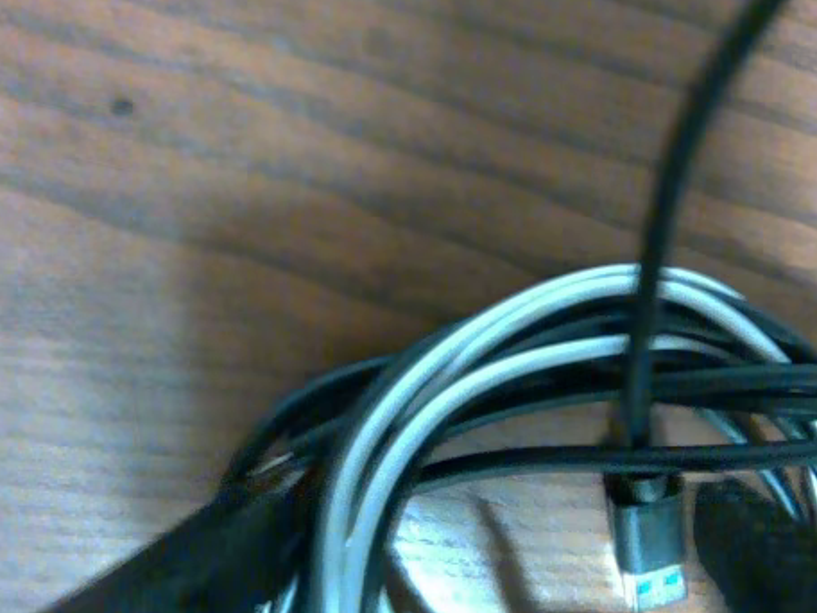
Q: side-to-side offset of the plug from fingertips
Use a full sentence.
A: The lateral offset of the plug from the gripper fingertips is 0.030m right.
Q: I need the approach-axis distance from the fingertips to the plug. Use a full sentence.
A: The fingertips would draw level with the plug after a forward move of 0.008m.
